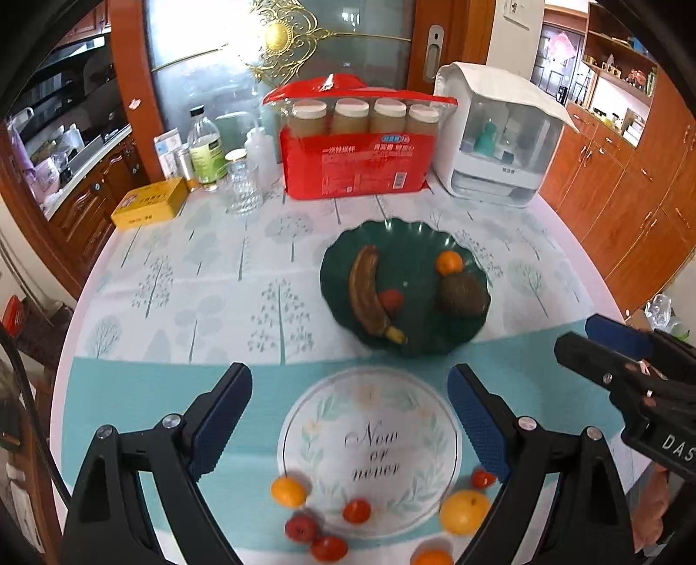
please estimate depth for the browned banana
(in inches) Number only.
12.7
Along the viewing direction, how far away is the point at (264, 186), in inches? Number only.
20.2
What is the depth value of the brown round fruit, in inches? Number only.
12.0
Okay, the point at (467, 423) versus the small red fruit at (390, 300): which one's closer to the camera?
point at (467, 423)
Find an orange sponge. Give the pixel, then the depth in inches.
orange sponge not found
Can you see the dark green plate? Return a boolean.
true
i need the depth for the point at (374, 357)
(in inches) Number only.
12.3
